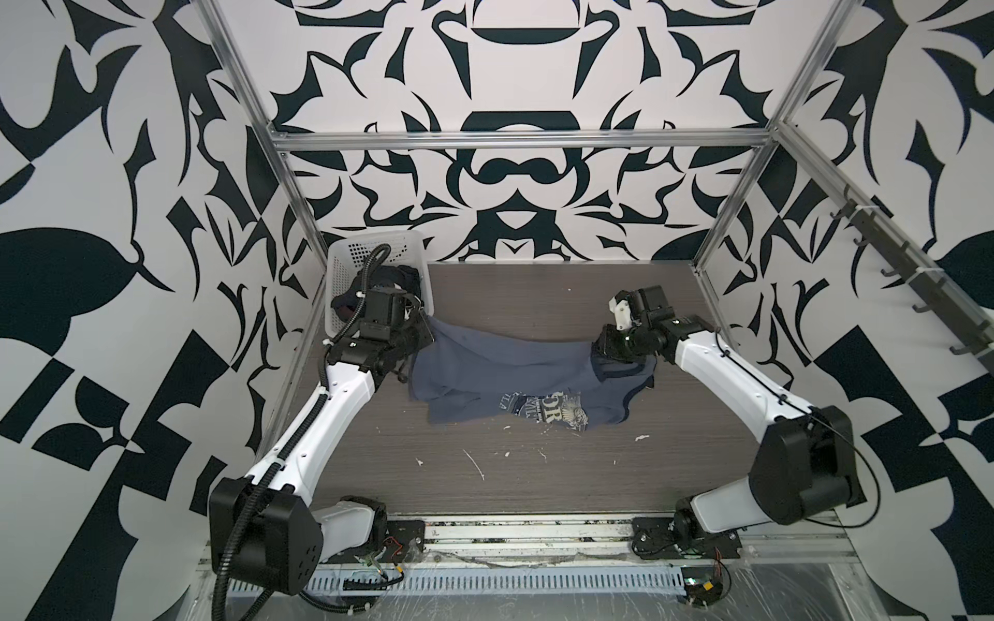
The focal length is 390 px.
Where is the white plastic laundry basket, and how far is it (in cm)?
(346, 257), 117.0 cm
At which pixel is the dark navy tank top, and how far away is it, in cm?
(406, 279), 106.5 cm
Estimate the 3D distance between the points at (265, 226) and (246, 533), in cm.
79.8
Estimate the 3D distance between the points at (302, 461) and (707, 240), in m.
1.205
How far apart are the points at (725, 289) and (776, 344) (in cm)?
25.6
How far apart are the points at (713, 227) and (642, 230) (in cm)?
20.5
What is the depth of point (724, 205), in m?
1.117
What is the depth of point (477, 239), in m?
1.218
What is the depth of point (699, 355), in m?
0.571
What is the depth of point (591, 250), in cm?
124.7
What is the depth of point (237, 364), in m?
0.854
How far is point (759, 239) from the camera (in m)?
1.005
